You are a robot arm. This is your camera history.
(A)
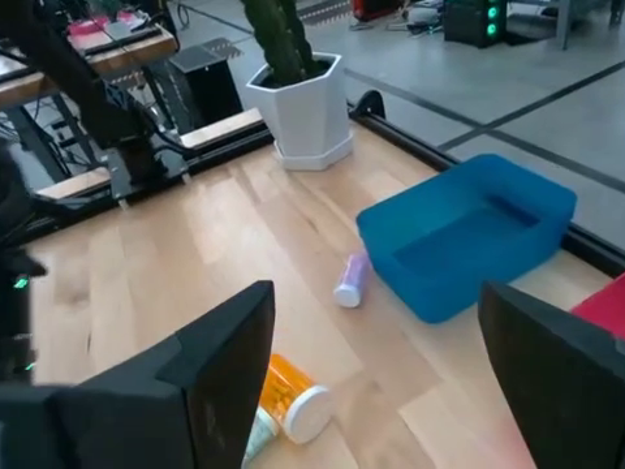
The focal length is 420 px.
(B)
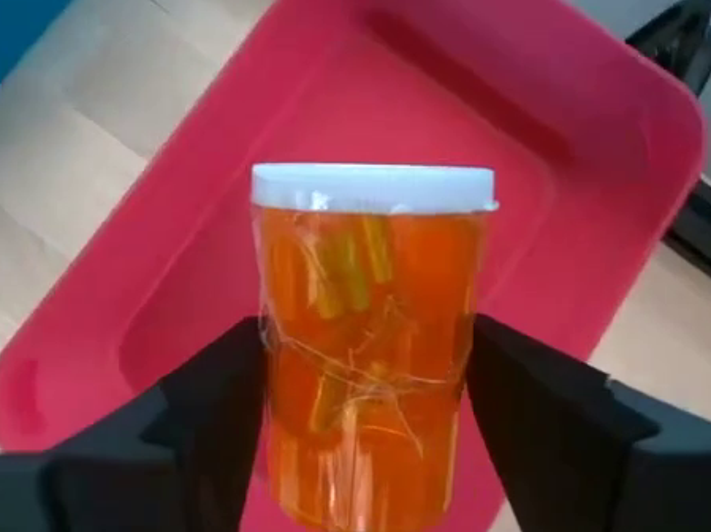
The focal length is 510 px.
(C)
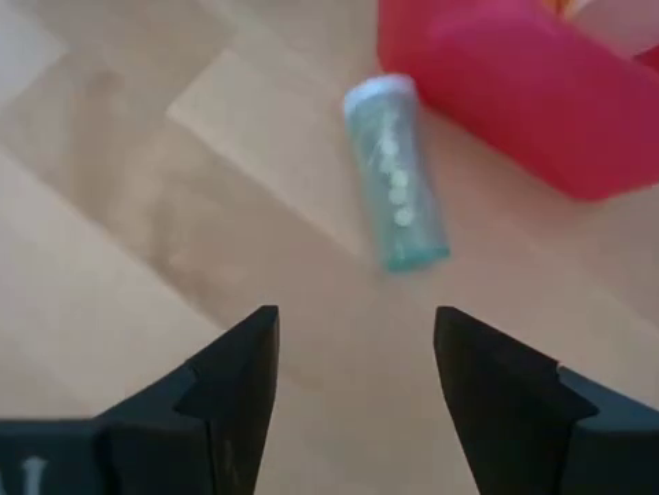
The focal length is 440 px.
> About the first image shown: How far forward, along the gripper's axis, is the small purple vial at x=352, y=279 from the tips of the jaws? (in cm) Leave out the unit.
29.5
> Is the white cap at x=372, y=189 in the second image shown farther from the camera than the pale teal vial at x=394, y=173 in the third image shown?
No
